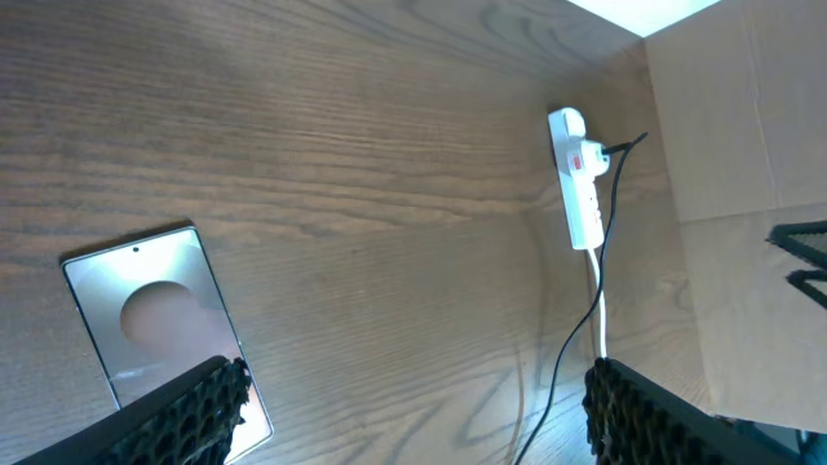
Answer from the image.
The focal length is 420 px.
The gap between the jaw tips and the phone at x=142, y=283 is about 9.7 inches.
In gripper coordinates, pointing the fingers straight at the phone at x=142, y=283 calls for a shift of 6.9 inches to the left and 2.9 inches down.
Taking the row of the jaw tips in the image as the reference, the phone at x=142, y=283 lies above it.
